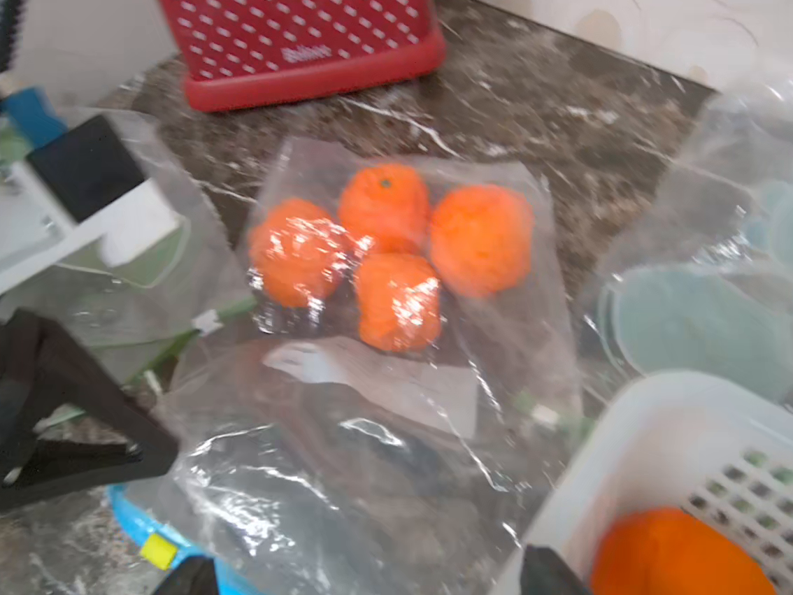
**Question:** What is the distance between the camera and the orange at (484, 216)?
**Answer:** The orange at (484, 216) sits about 31.2cm away.

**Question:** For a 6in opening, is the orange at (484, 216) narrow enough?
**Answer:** Yes.

